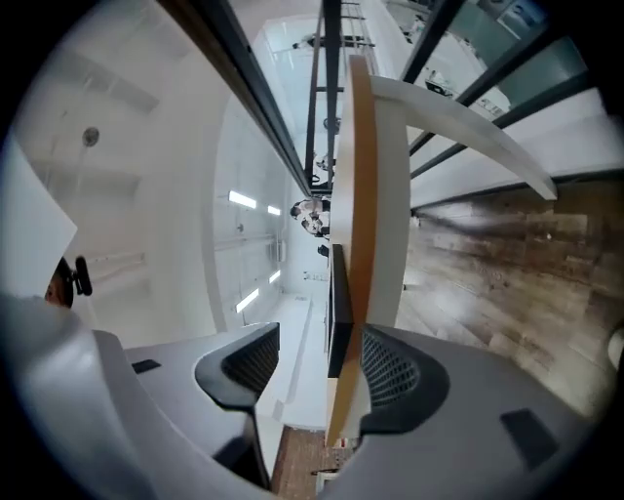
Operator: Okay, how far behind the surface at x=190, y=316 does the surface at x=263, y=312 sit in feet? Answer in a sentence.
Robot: The surface at x=263, y=312 is 12.9 ft farther back.
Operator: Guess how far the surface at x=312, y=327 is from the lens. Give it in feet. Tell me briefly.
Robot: Around 16.0 ft.
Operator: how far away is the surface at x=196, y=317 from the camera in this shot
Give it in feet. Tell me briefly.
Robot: About 5.2 ft.
